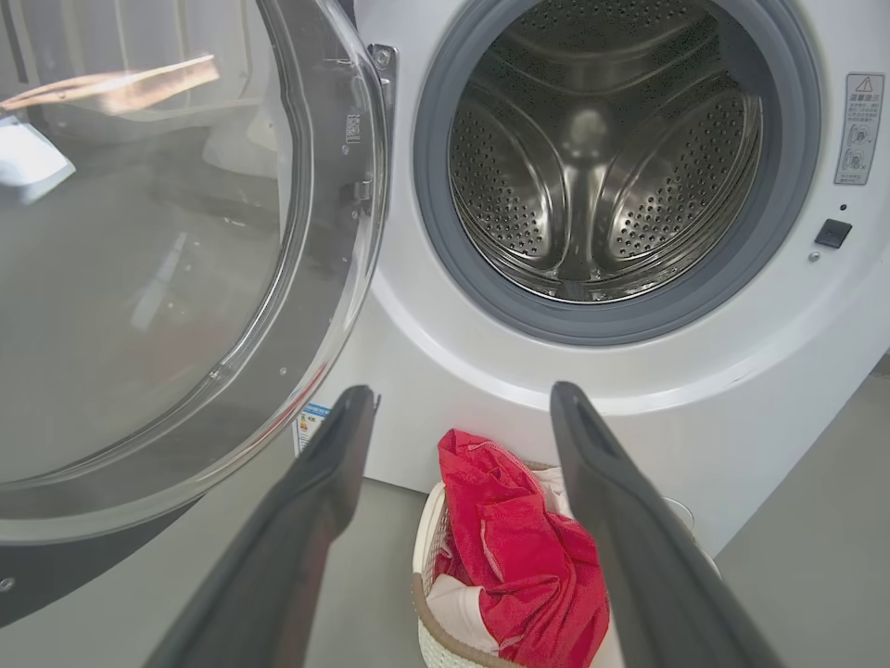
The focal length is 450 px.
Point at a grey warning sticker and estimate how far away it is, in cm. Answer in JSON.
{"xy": [858, 130], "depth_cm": 34.0}
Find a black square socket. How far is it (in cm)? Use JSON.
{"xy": [833, 232], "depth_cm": 38.1}
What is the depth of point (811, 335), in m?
0.415
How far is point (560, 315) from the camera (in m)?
0.488
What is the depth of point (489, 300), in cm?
48.8
